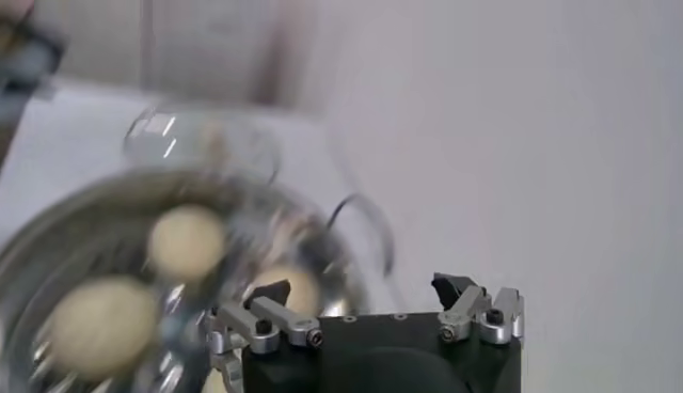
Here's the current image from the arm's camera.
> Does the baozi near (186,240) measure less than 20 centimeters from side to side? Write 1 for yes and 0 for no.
1
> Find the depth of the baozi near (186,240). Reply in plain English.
From where the picture was taken, the baozi near (186,240) is about 14.3 inches away.
